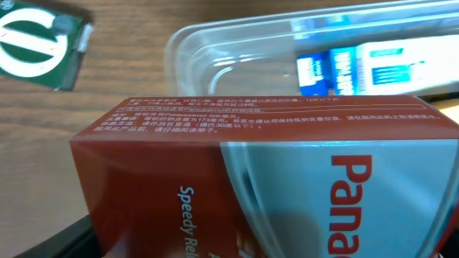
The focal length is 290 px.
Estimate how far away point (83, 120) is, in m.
0.257
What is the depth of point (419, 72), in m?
0.233
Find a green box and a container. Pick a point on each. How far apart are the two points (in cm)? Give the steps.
Green box: at (37, 39), depth ≈ 23.0 cm
Container: at (231, 57), depth ≈ 27.4 cm
Difference in the image plane ≈ 15.5 cm
Depth difference = 27.4 - 23.0 = 4.4 cm
Total distance = sqrt(difference in the image plane^2 + depth difference^2) = sqrt(15.5^2 + 4.4^2) = 16.1 cm
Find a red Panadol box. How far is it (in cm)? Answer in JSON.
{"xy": [275, 177], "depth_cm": 5.8}
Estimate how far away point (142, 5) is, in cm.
26.6
